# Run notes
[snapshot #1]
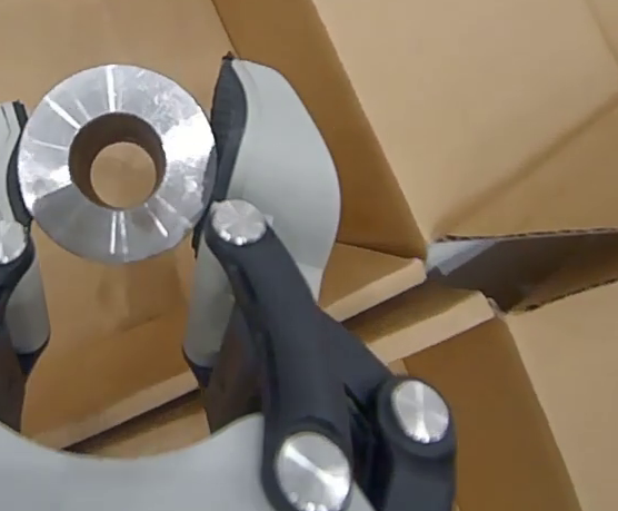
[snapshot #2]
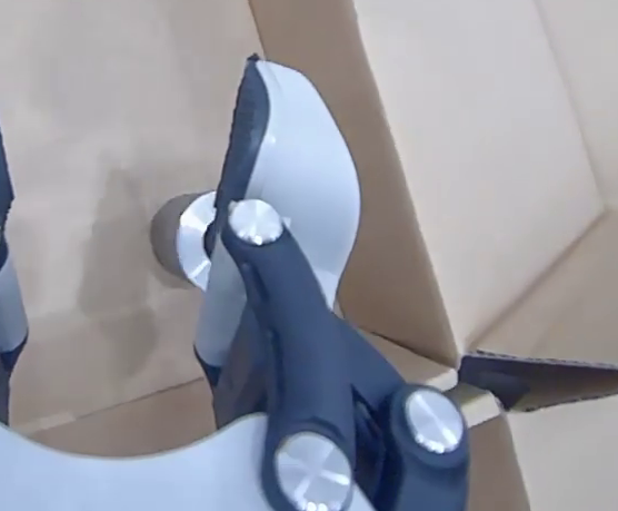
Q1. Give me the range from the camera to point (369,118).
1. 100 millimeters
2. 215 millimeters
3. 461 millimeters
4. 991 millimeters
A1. 2

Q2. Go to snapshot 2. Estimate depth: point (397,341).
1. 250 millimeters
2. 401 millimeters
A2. 1

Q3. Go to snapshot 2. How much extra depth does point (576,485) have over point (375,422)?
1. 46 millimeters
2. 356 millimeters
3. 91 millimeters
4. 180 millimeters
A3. 4

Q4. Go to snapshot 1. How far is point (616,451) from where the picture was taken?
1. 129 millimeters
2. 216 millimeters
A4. 2

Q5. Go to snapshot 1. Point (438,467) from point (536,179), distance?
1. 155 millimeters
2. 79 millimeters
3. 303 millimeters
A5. 1

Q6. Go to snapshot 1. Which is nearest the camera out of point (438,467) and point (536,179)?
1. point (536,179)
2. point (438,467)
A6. 2

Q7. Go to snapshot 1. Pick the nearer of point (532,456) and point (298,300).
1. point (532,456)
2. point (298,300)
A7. 2

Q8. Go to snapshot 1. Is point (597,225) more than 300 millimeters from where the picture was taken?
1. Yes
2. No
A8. 2

